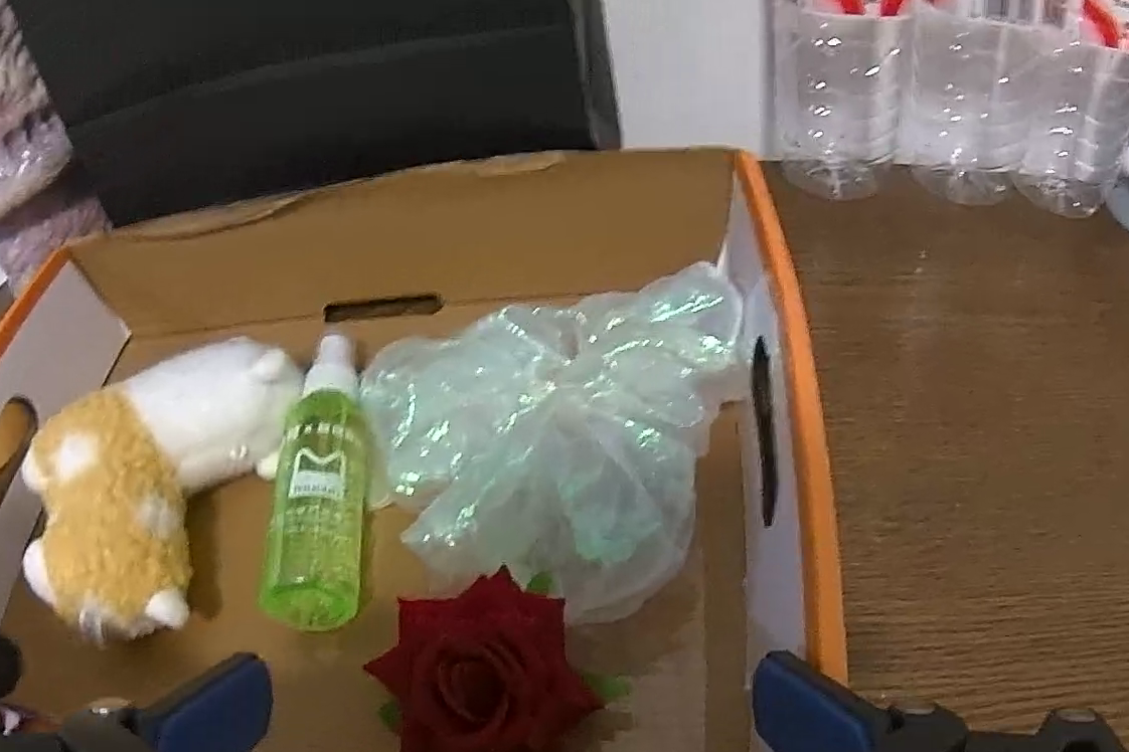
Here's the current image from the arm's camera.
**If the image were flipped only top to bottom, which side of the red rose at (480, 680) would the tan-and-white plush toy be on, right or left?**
Left.

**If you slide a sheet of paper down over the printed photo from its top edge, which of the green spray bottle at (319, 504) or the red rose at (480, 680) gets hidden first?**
The green spray bottle.

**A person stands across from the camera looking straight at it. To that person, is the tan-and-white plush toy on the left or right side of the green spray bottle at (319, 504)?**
Right.

